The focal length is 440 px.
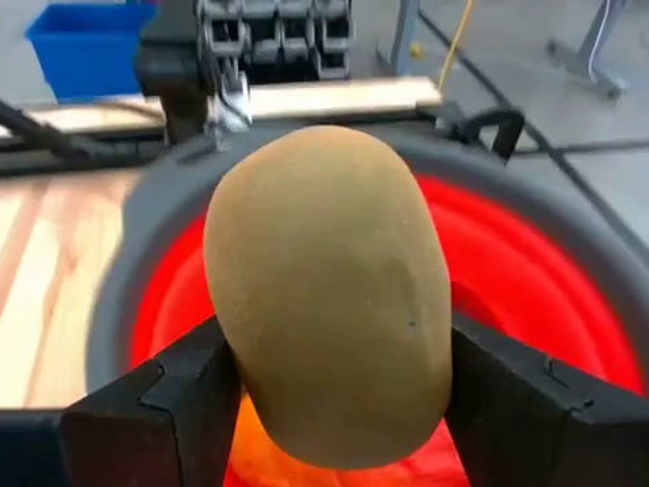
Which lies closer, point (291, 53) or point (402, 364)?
point (402, 364)

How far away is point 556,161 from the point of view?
2171 mm

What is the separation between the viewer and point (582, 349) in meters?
0.180

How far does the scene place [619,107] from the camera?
2562 millimetres

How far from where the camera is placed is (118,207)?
0.490 m

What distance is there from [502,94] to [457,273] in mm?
2730

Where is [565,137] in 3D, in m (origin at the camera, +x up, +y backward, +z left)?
(0.541, -2.325, -1.223)

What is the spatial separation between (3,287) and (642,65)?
12.037ft

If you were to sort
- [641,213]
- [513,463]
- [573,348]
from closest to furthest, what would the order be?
[513,463] → [573,348] → [641,213]

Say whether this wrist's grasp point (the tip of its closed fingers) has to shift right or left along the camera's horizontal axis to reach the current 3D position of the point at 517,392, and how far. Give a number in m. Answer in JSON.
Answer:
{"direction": "right", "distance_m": 0.028}

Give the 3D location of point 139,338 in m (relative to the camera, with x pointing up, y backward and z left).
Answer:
(-0.034, -0.149, 0.065)

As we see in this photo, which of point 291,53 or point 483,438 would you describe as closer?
point 483,438

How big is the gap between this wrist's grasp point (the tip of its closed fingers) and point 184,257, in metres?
0.096

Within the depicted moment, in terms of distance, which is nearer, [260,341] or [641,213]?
[260,341]

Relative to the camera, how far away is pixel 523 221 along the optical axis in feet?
0.687

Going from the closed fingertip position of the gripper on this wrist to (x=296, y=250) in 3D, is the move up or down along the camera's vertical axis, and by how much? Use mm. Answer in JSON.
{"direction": "up", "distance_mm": 18}

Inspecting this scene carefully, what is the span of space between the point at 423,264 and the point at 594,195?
2241 mm

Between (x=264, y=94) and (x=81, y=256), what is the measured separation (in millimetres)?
376

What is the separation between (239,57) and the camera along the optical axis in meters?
2.095

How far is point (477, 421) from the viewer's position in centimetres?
8.1

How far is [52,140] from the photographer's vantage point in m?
0.496

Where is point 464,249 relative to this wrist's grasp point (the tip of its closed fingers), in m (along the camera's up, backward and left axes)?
(0.016, -0.115, -0.068)

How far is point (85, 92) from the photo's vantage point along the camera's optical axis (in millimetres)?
2064

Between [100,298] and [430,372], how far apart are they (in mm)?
115

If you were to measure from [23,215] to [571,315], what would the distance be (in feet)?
1.745

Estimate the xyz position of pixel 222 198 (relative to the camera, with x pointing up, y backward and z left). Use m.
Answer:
(0.009, -0.082, 0.020)

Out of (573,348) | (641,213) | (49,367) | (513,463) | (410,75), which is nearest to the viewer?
(513,463)
